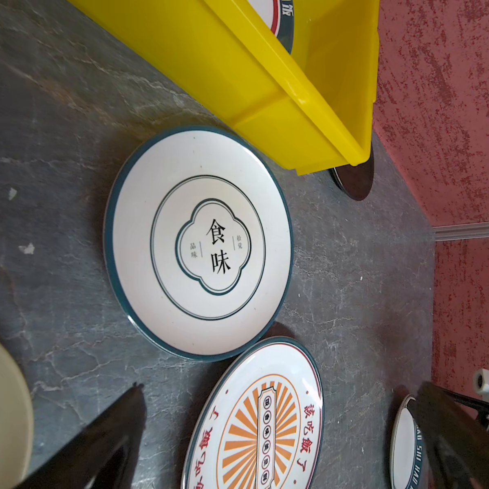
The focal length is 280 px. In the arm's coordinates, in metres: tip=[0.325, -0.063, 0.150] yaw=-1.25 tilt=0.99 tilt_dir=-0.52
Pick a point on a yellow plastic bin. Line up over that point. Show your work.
Yellow plastic bin: at (296, 102)
Spot straight below the gripper: (121, 343)
Error right in the picture ≈ 0.079 m
Error up in the picture ≈ 0.162 m
Picture right, in the arm's axes = (cos(yaw), sin(yaw)) = (cos(-1.25), sin(-1.25)) = (0.315, -0.949)
Picture up, in the arm's axes = (-sin(yaw), cos(yaw)) = (0.949, 0.315)
Move = error right · picture right + error up · picture up = 0.079 · (0.315, -0.949) + 0.162 · (0.949, 0.315) = (0.179, -0.024) m
Goal = tip + move = (0.325, -0.063) + (0.179, -0.024) = (0.504, -0.087) m
Distance to move = √(0.179² + (-0.024)²) = 0.181 m
Lined up before the move (within 0.02 m)? 0.181 ≥ 0.02, so no
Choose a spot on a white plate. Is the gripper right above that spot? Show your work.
White plate: at (198, 230)
Spot straight below the gripper: (121, 343)
Error right in the picture ≈ 0.052 m
Error up in the picture ≈ 0.078 m
Picture right, in the arm's axes = (cos(yaw), sin(yaw)) = (cos(-1.25), sin(-1.25)) = (0.315, -0.949)
Picture up, in the arm's axes = (-sin(yaw), cos(yaw)) = (0.949, 0.315)
Move = error right · picture right + error up · picture up = 0.052 · (0.315, -0.949) + 0.078 · (0.949, 0.315) = (0.090, -0.025) m
Goal = tip + move = (0.325, -0.063) + (0.090, -0.025) = (0.415, -0.088) m
Distance to move = √(0.090² + (-0.025)²) = 0.093 m
Lined up (within 0.02 m)? 0.093 ≥ 0.02, so no
